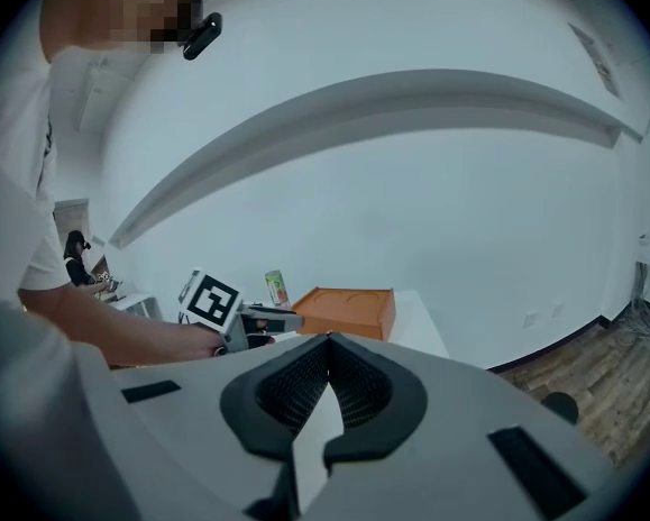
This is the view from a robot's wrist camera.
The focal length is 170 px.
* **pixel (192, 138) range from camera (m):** 0.554
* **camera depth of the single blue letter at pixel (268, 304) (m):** not found
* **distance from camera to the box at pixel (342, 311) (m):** 0.394
